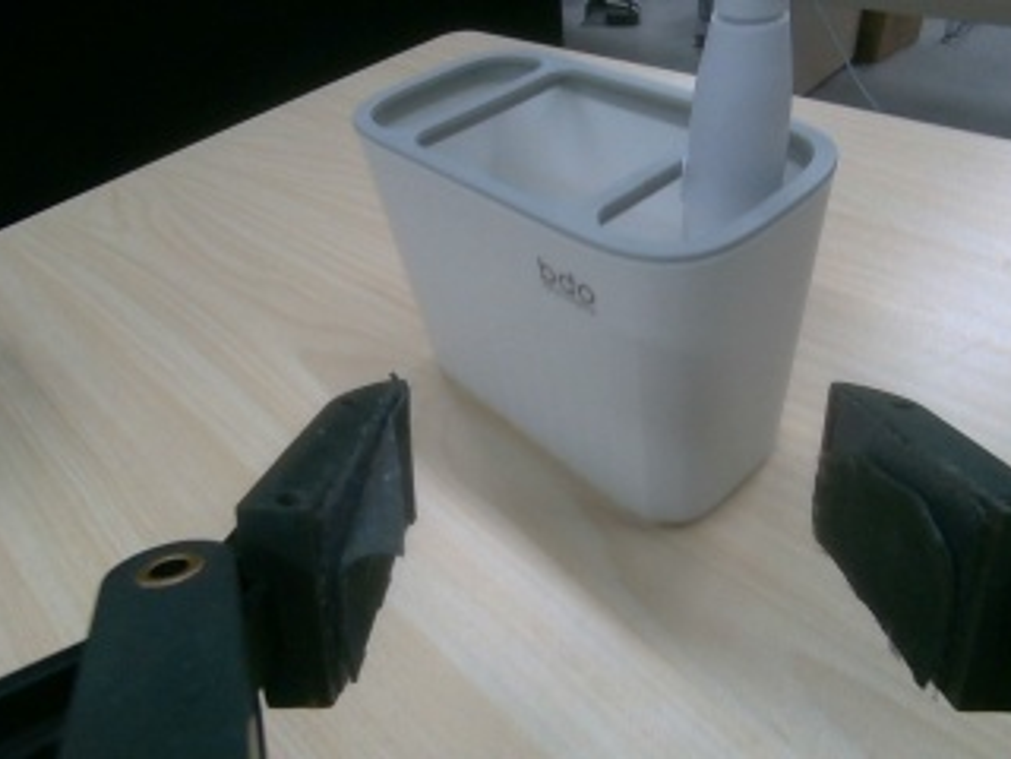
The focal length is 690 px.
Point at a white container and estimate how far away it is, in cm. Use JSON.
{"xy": [614, 327], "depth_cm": 17.1}
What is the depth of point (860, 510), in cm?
8.6
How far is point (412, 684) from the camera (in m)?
0.202
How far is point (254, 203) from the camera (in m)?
0.422
